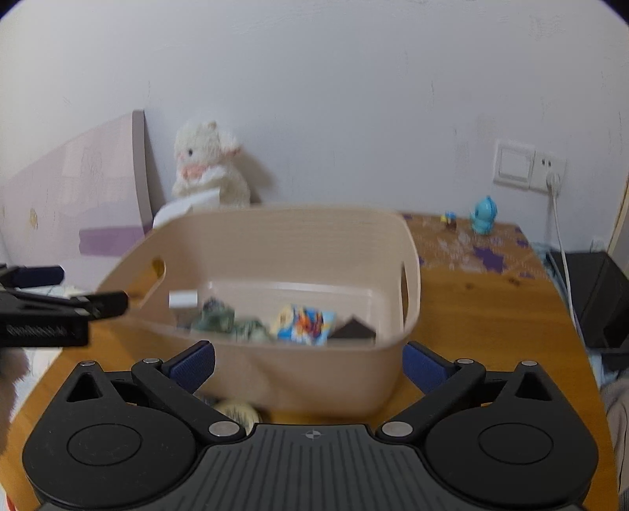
lens-to-bin @ [315, 231] distance (centimeters) ... 34.6
the small toy @ [450, 220] z distance from camera (centimeters) ... 50.5
estimated depth of the blue figurine @ [486, 216] (centimeters) ... 46.3
distance camera to the spot at [323, 304] (centimeters) ... 36.7
d_depth(the spot at [145, 352], the spot at [475, 412]) (centimeters) ... 16.1
Euclidean the spot at [522, 166]–the small toy @ [450, 220] (centimeters) ... 20.0
Distance (the spot at [323, 304], the bin @ [315, 231]) (centimeters) ... 9.1
straight-line distance the blue figurine @ [486, 216] to the spot at [475, 412] (centimeters) ... 51.1
